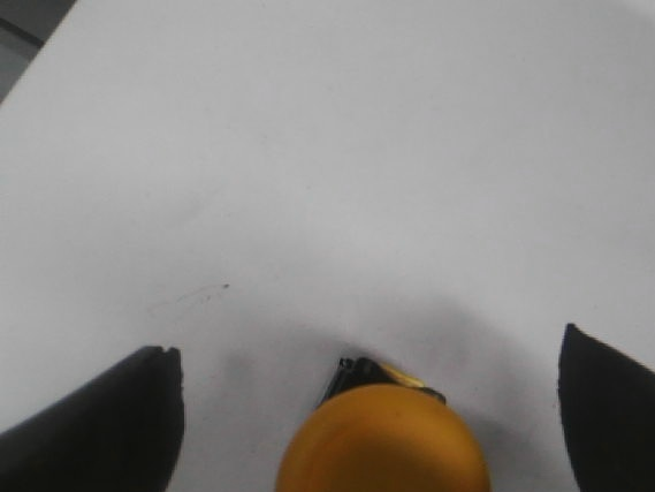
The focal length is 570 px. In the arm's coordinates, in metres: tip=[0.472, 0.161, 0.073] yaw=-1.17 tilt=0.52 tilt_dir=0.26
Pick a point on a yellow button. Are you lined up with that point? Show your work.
Yellow button: pixel (385, 472)
Spot straight below the gripper: (367, 414)
Gap right in the image ≈ 0.002 m
Gap up in the image ≈ -0.008 m
Image right, in the arm's axes = (cos(yaw), sin(yaw)) = (cos(-1.17), sin(-1.17)) = (0.390, -0.921)
Image up, in the arm's axes = (-sin(yaw), cos(yaw)) = (0.921, 0.390)
Move = gap right × image right + gap up × image up = 0.002 × (0.390, -0.921) + (-0.008) × (0.921, 0.390) = (-0.007, -0.005) m
Target = tip + move = (0.472, 0.161) + (-0.007, -0.005) = (0.465, 0.156) m
Distance to move = √((-0.007)² + (-0.005)²) = 0.009 m
Lined up (within 0.02 m)? 0.009 < 0.02, so yes
